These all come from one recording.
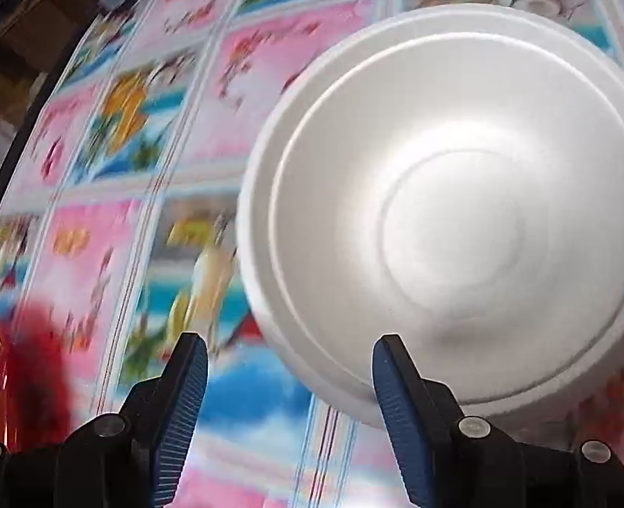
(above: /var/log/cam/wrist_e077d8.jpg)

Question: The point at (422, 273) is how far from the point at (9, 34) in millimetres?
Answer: 1803 mm.

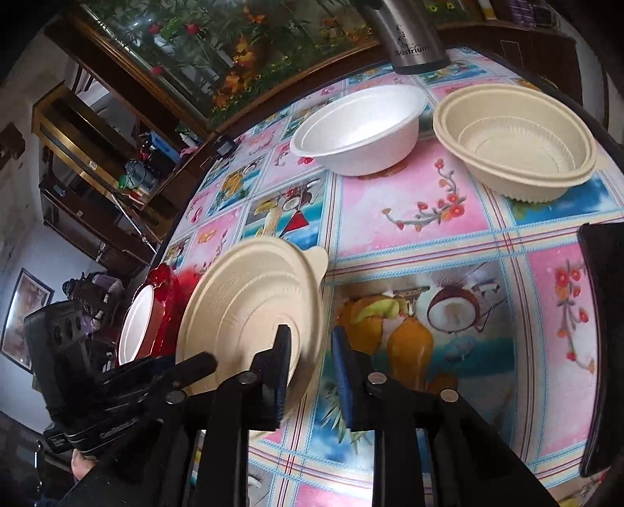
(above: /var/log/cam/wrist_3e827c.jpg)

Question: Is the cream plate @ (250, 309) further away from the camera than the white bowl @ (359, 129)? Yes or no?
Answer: No.

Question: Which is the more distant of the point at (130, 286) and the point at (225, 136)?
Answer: The point at (130, 286).

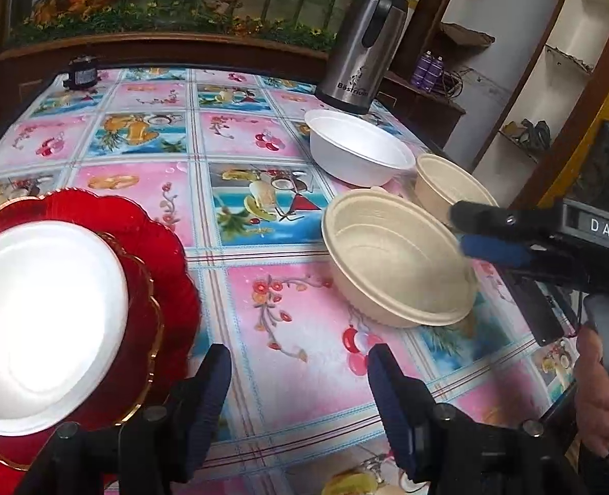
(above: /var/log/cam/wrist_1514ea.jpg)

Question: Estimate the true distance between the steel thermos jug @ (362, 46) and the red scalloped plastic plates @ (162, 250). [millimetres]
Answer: 558 mm.

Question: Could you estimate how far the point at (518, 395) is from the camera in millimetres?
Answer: 224 mm.

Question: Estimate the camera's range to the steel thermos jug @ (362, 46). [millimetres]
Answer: 518 mm.

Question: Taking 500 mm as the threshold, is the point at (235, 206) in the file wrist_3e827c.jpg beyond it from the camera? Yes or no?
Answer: No.

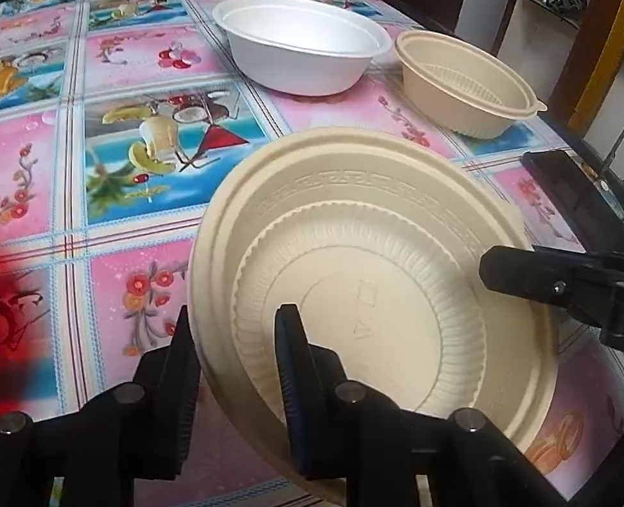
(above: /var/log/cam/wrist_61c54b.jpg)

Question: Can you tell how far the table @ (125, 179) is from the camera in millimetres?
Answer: 214 mm.

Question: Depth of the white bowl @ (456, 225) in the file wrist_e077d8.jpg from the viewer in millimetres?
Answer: 161 mm.

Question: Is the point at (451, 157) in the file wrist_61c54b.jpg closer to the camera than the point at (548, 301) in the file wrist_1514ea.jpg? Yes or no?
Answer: Yes.

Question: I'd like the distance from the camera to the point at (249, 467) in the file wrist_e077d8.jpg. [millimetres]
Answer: 175 mm.

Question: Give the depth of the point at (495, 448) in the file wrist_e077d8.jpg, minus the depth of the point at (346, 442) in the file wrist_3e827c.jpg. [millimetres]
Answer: -48 mm.

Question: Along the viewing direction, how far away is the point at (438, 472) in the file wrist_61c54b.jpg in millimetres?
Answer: 72 mm.

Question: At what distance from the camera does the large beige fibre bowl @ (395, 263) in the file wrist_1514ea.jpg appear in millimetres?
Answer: 287 mm.

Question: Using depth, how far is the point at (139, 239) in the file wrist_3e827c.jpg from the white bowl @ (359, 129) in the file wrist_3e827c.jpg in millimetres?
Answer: 3928 mm.

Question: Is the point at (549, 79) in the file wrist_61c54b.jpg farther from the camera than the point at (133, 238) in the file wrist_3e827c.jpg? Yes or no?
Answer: No.

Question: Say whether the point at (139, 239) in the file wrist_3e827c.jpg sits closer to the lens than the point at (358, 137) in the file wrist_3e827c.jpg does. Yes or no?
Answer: No.

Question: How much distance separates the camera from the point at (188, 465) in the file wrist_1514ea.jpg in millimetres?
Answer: 58 mm.

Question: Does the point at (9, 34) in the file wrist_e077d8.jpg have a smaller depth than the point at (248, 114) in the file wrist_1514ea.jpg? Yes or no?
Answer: No.

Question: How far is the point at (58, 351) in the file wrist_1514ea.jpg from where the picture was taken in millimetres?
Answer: 134 mm.

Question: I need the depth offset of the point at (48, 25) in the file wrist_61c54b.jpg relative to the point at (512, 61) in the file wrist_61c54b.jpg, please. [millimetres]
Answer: -867 mm.

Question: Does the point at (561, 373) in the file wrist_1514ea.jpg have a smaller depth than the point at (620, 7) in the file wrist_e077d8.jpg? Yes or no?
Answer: No.

